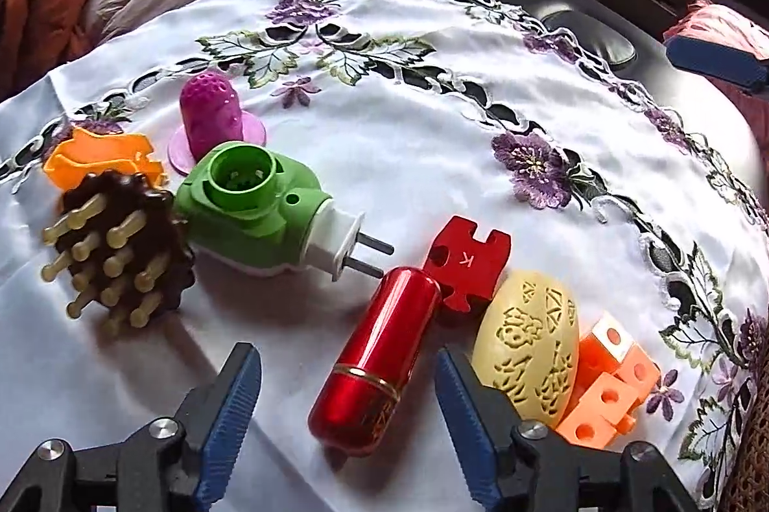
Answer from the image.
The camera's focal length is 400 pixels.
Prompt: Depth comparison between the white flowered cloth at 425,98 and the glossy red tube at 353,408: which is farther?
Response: The white flowered cloth lies farther out.

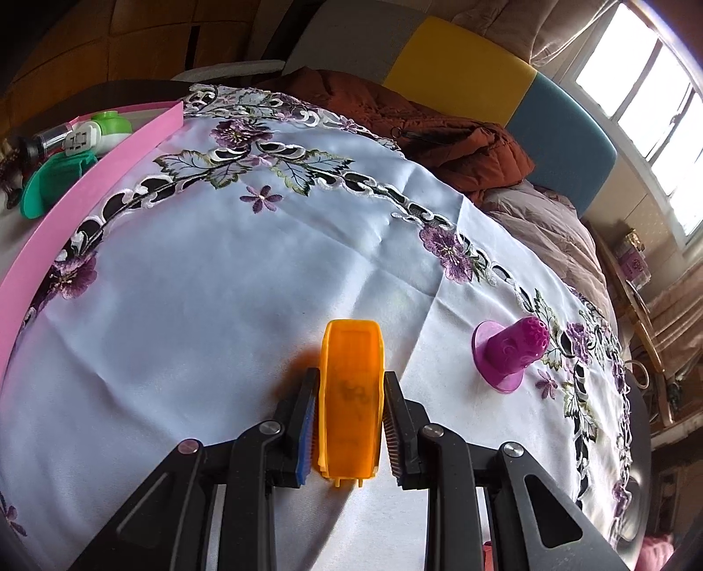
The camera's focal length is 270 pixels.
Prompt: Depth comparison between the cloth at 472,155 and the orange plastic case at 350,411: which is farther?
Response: The cloth lies farther out.

